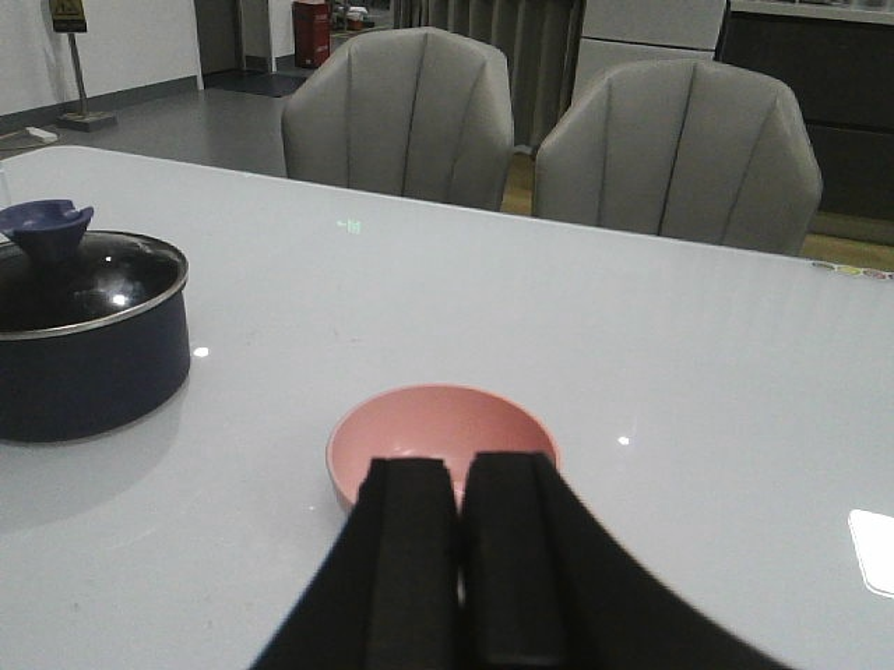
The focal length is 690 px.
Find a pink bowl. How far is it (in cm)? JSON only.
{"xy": [444, 422], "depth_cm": 46.3}
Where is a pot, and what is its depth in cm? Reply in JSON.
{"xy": [94, 338], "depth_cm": 44.4}
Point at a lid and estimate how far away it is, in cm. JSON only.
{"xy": [63, 286], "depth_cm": 47.3}
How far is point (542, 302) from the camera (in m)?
0.713
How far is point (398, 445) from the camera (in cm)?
45.7
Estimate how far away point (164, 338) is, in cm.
48.9
